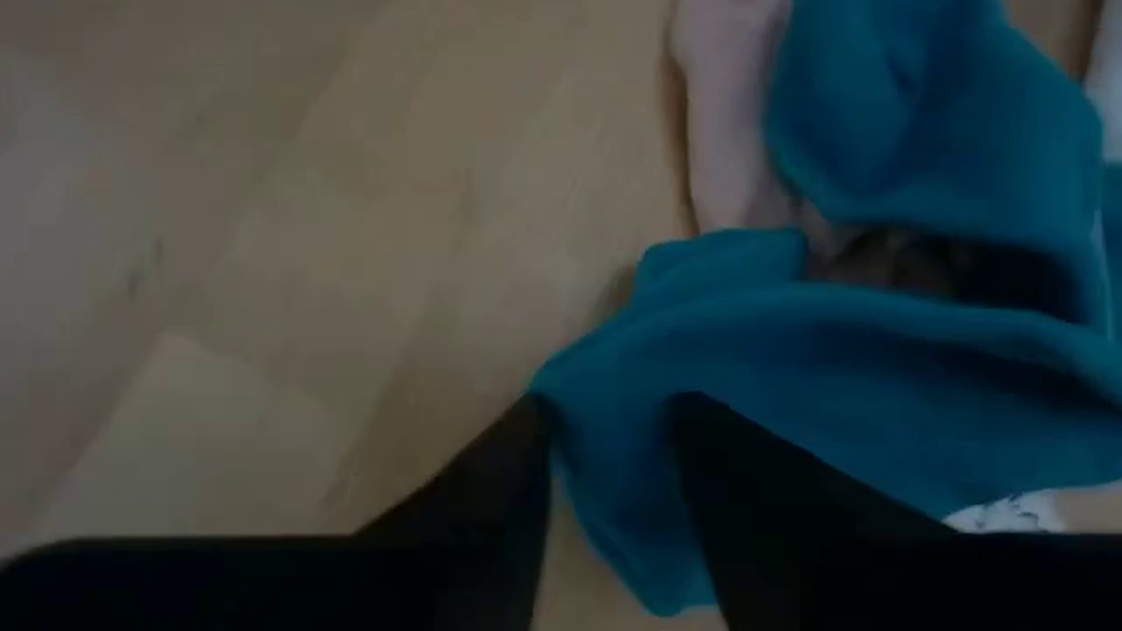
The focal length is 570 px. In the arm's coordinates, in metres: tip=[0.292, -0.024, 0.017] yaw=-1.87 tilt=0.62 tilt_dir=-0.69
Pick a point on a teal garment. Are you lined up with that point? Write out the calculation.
Teal garment: at (949, 397)
Spot straight below the gripper: (617, 419)
Gap right in the picture ~ 0.053 m
Gap up in the picture ~ 0.004 m
Picture right, in the arm's axes = (cos(yaw), sin(yaw)) = (cos(-1.87), sin(-1.87)) = (-0.295, -0.956)
Picture up, in the arm's axes = (-sin(yaw), cos(yaw)) = (0.956, -0.295)
Move = gap right * picture right + gap up * picture up = 0.053 * (-0.295, -0.956) + 0.004 * (0.956, -0.295) = (-0.012, -0.052) m
Target = tip + move = (0.292, -0.024) + (-0.012, -0.052) = (0.280, -0.076) m
Distance to move = sqrt((-0.012)**2 + (-0.052)**2) = 0.053 m
Lined up (within 0.02 m)? 0.053 >= 0.02, so no
